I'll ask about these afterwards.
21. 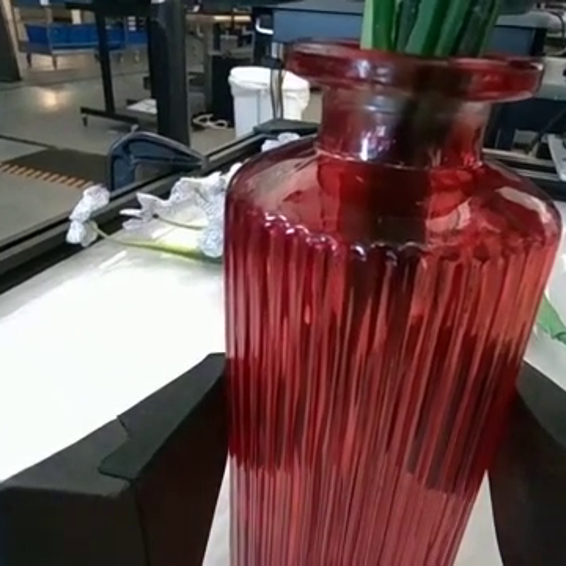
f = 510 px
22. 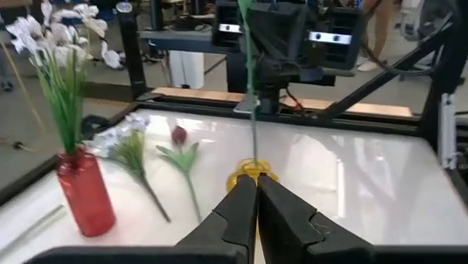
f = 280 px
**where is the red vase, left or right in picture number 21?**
right

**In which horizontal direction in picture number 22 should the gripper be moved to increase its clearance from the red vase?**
right

